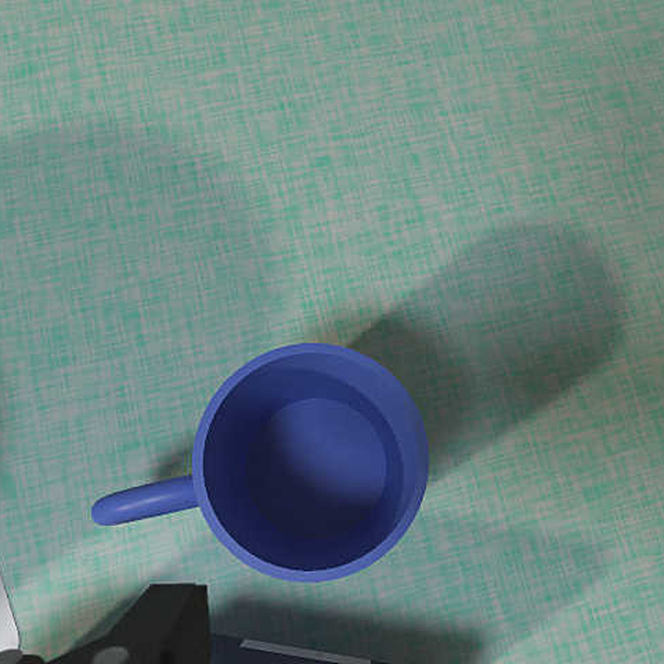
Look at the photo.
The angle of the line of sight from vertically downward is 13 degrees.
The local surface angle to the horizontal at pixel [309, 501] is 0 degrees.
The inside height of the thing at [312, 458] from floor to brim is 7 centimeters.
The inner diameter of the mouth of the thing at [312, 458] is 7 centimeters.
